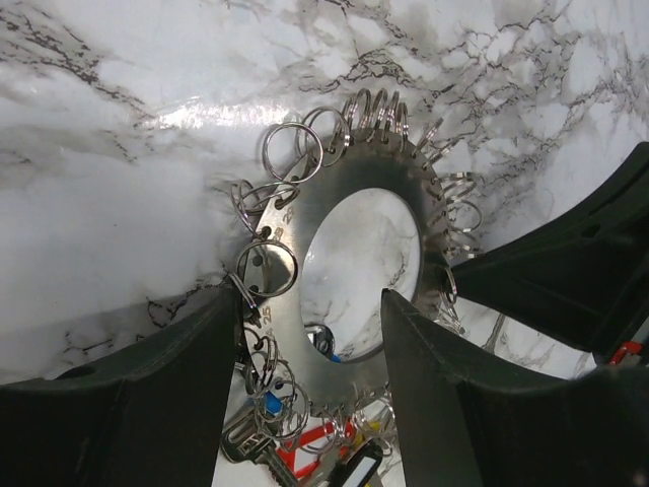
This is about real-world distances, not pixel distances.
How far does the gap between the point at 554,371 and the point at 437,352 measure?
39.4 centimetres

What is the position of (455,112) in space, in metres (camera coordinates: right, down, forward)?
(0.072, -0.076, 0.222)

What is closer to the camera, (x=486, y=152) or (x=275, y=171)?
(x=275, y=171)

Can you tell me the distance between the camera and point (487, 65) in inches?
9.17

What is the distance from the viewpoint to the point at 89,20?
4.29 inches

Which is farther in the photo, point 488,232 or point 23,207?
point 488,232

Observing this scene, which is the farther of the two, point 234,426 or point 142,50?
point 234,426

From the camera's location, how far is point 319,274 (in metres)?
0.179

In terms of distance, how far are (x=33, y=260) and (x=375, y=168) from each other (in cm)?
13.7

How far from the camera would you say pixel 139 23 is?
11.7 cm

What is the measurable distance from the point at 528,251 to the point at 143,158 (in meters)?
0.185

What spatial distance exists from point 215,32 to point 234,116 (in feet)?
0.088

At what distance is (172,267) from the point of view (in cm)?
13.6

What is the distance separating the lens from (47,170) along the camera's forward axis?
10.9 centimetres

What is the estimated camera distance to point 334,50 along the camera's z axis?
0.532 ft

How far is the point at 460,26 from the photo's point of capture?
212mm

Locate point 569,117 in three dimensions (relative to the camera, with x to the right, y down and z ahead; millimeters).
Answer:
(196, -106, 319)
